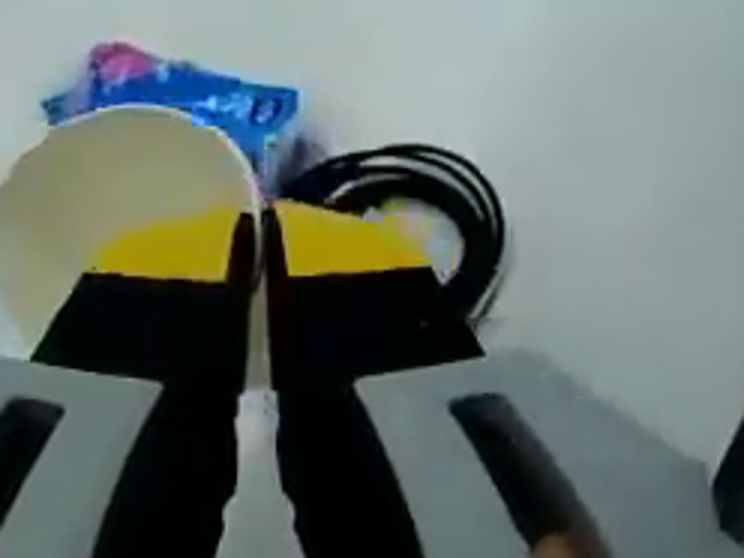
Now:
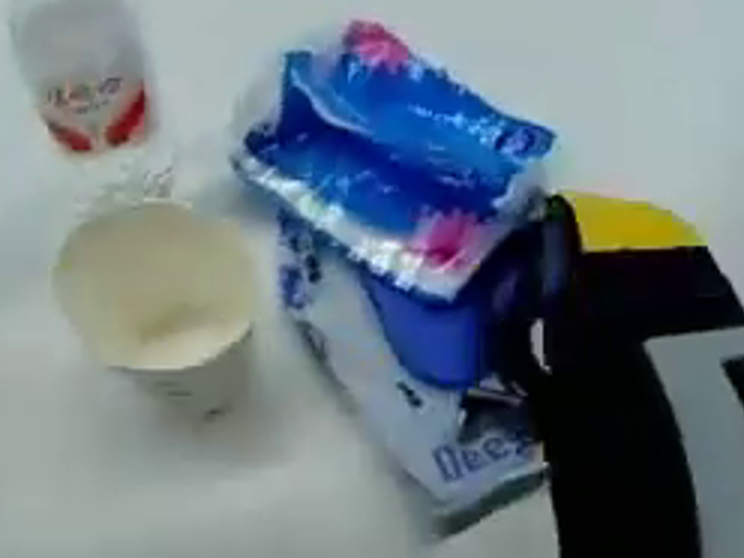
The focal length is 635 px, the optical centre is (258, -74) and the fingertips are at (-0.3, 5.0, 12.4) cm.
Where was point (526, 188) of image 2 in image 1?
[278, 165]
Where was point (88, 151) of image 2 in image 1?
out of view
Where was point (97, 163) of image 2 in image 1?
out of view
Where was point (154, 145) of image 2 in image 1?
out of view
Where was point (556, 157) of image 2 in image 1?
[303, 119]
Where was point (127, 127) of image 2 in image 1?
out of view
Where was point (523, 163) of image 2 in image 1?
[273, 135]
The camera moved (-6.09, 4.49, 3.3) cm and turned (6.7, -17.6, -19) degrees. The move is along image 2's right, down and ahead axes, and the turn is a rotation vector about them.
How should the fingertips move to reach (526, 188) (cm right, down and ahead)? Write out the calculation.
Match in image 1: (278, 165)
Lens distortion: too large to triangulate
Depth by eye ~ 24.1 cm
Right of the camera ~ 11.7 cm
Down from the camera ~ 11.3 cm
Offset = (right, down, depth) - fingertips = (11.7, 11.3, 24.1) - (-0.3, 5.0, 12.4) = (12.0, 6.3, 11.7) cm
Between the fingers? no
